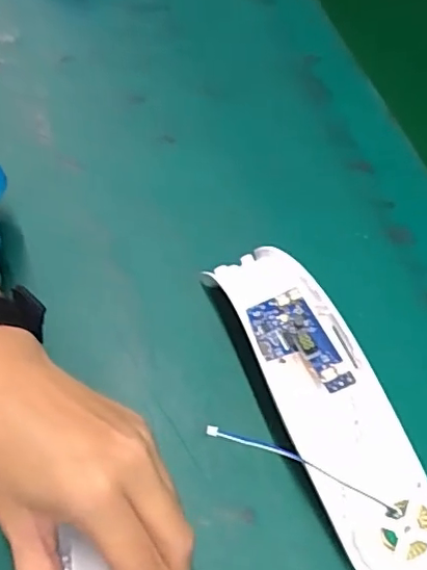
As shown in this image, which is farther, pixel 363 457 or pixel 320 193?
pixel 320 193

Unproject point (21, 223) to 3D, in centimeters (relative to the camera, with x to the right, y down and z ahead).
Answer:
(-12.8, -3.9, 39.5)

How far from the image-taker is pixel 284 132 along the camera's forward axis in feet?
1.411

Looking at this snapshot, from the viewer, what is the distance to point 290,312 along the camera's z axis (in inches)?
12.19

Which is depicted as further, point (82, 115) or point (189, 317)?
point (82, 115)

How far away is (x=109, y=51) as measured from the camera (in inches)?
18.28

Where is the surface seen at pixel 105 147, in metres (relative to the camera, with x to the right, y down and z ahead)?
(-0.077, -0.094, 0.425)

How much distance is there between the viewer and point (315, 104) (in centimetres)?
44.8

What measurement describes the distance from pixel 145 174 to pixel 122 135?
37mm

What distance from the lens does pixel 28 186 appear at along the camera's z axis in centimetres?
40.8

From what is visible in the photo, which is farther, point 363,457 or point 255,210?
point 255,210

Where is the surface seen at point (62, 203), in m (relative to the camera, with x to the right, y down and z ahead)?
(-0.103, -0.053, 0.406)

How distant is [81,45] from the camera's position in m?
0.464

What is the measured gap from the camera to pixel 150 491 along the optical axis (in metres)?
0.230

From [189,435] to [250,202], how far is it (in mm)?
168

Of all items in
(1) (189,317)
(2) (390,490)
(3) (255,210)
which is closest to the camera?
(2) (390,490)

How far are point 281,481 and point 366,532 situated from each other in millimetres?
52

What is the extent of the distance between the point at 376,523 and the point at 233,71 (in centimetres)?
33.2

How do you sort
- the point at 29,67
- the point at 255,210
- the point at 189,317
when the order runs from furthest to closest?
the point at 29,67 > the point at 255,210 > the point at 189,317

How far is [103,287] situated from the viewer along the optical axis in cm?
37.5

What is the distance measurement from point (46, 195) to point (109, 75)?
11.0 cm

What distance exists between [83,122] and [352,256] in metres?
0.211

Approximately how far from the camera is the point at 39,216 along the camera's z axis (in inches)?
15.70
